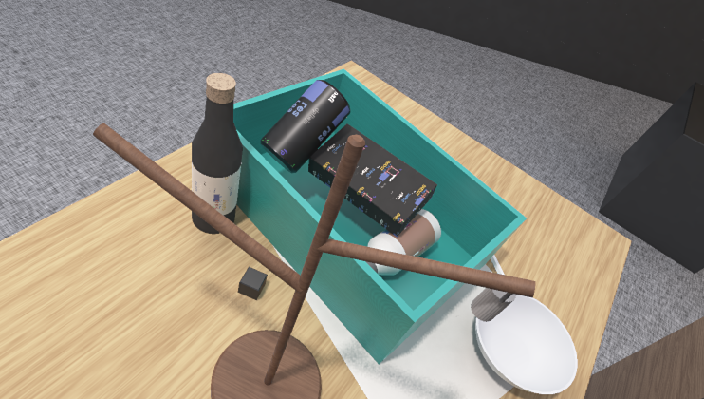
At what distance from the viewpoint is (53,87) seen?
198.5 centimetres

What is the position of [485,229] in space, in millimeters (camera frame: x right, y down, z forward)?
(200, 45, 663)

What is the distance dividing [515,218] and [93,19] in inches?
104.47

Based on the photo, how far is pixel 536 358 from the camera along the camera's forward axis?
1.996 feet

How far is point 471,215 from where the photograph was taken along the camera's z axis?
67.1 cm

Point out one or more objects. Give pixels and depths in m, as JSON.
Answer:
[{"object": "cap", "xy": [490, 304], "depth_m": 0.271}, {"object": "can", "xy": [305, 125], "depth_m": 0.576}, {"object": "bottle", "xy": [217, 152], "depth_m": 0.498}, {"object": "bowl", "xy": [528, 347], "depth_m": 0.618}]

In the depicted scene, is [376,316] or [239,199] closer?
[376,316]

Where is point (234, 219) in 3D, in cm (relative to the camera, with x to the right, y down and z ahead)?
(-17.0, 3.0, 62.9)

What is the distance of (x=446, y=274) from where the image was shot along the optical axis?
260 millimetres

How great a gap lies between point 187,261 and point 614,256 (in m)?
0.728

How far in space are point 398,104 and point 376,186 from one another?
38.6cm

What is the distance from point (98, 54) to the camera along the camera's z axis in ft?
7.286

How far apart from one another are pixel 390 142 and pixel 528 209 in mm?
305

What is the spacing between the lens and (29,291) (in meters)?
0.486

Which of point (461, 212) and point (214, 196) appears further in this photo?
point (461, 212)

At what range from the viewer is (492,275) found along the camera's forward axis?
253mm

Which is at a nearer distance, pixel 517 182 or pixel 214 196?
pixel 214 196

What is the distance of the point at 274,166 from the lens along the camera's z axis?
71.6cm
